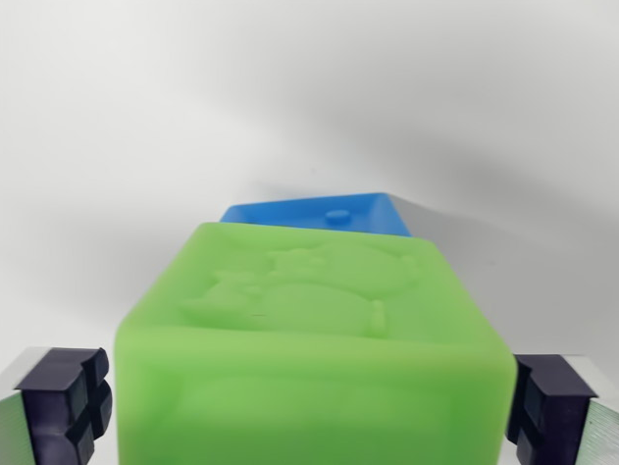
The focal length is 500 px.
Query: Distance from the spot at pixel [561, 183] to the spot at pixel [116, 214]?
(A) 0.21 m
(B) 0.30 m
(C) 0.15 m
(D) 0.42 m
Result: (C)
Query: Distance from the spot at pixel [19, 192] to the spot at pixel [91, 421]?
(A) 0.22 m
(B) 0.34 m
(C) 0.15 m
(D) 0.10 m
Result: (D)
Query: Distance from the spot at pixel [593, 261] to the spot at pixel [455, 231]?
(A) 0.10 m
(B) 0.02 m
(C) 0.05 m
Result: (C)
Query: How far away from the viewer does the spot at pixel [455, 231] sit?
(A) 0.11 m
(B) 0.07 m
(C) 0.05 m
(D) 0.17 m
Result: (D)
